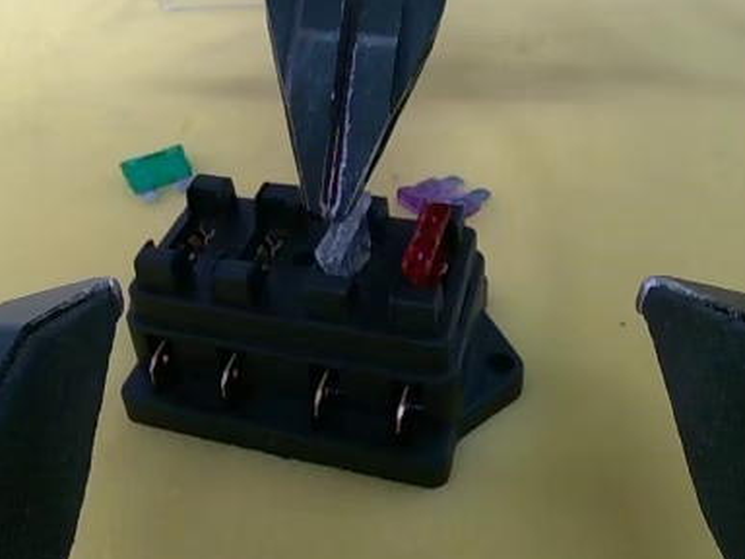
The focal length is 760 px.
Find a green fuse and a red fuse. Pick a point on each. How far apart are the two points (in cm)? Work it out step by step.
Green fuse: at (158, 169), depth ≈ 21.5 cm
Red fuse: at (431, 245), depth ≈ 13.1 cm
Difference across the image ≈ 6.6 cm
Depth difference = 21.5 - 13.1 = 8.4 cm
Distance = sqrt(difference across the image^2 + depth difference^2) = sqrt(6.6^2 + 8.4^2) = 10.7 cm
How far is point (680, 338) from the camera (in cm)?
9.4
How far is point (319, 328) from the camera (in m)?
0.130
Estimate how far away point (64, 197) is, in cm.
21.4
